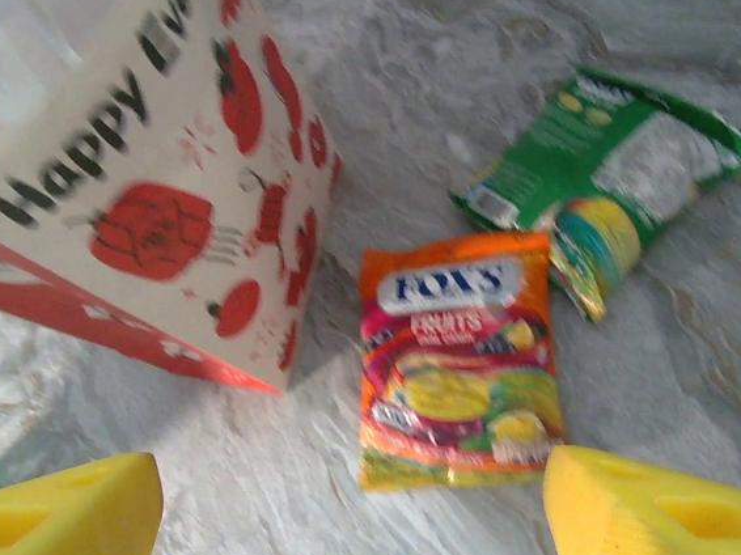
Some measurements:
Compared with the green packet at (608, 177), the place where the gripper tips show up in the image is lower.
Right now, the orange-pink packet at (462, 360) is 24.0 centimeters from the gripper tips.
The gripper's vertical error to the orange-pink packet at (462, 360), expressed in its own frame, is 11.1 centimeters down.
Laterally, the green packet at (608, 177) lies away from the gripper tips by 16.5 centimeters right.
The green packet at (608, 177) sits 32.1 centimeters from the camera.
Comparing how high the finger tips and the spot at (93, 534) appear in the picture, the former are higher.
